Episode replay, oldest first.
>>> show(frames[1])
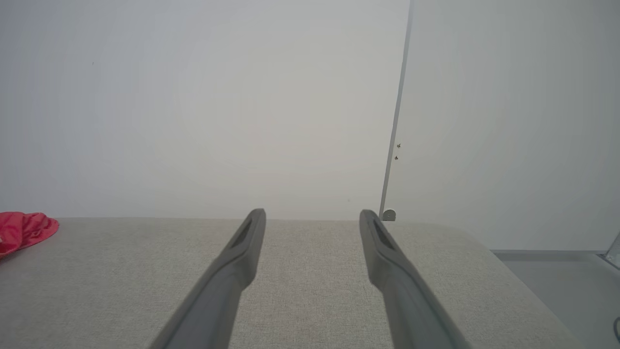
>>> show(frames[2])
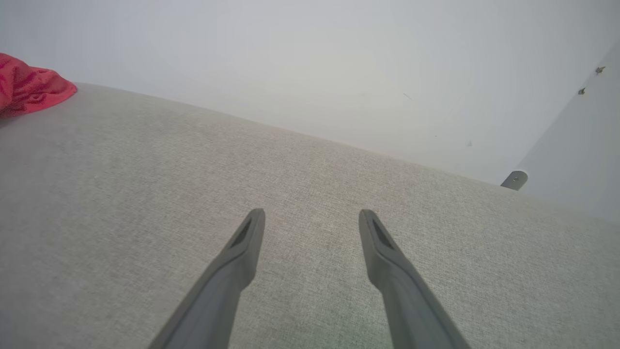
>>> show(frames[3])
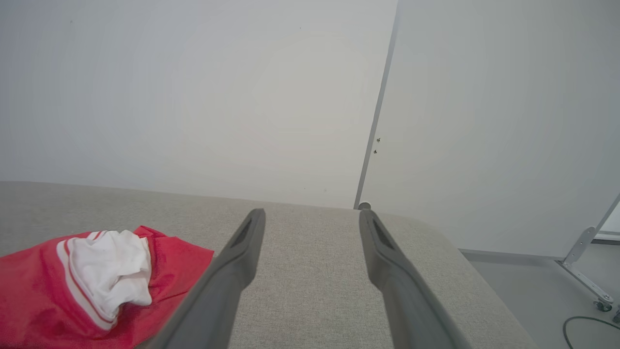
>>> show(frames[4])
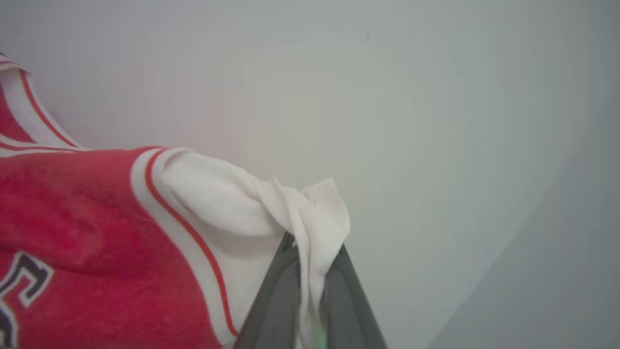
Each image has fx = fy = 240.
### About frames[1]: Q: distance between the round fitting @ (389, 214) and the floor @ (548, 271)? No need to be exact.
71 cm

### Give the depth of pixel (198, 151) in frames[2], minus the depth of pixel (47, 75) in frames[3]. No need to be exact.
-30 cm

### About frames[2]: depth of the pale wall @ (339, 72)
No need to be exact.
44 cm

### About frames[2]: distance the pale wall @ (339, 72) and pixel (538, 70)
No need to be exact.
31 cm

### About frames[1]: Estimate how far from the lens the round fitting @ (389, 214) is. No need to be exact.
81 cm

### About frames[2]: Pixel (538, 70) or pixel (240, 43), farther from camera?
pixel (240, 43)

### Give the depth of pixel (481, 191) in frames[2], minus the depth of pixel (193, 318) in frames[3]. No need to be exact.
22 cm

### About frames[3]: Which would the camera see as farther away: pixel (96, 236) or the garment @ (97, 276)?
pixel (96, 236)

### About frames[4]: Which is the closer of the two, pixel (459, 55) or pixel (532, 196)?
pixel (459, 55)

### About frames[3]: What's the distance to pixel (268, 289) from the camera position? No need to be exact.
30 cm

